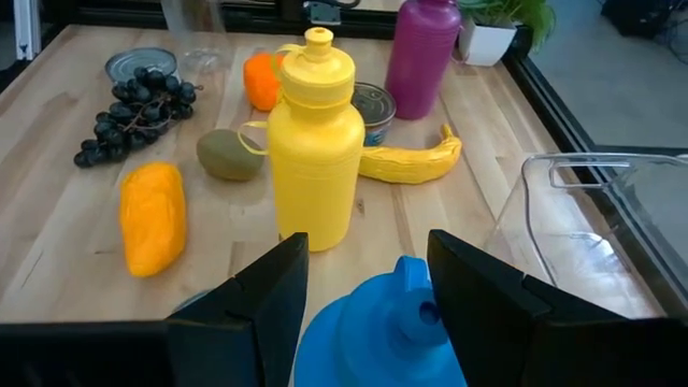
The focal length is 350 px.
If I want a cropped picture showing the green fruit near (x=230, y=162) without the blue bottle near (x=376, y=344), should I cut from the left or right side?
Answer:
Right.
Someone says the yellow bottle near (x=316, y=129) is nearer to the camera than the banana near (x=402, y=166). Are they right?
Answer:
Yes.
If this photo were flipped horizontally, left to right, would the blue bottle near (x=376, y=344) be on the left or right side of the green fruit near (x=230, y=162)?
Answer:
Left.
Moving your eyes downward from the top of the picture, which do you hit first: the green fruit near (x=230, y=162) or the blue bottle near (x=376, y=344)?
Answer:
The green fruit.
